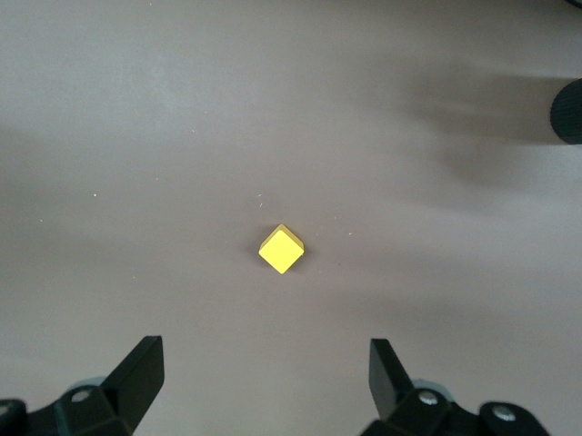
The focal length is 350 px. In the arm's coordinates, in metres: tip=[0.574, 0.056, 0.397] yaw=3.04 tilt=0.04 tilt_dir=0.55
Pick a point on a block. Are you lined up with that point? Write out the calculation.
Block: pixel (282, 249)
Spot straight below the gripper: (292, 221)
Offset right in the picture ~ -0.014 m
Offset up in the picture ~ -0.034 m
Picture right, in the arm's axes = (cos(yaw), sin(yaw)) = (cos(3.04), sin(3.04)) = (-0.995, 0.101)
Picture up, in the arm's axes = (-sin(yaw), cos(yaw)) = (-0.101, -0.995)
Move = offset right * picture right + offset up * picture up = -0.014 * (-0.995, 0.101) + (-0.034) * (-0.101, -0.995) = (0.017, 0.032) m
Target = tip + move = (0.574, 0.056) + (0.017, 0.032) = (0.591, 0.088) m
Distance to move = sqrt(0.017**2 + 0.032**2) = 0.036 m
Lined up (within 0.02 m)? 0.036 >= 0.02, so no
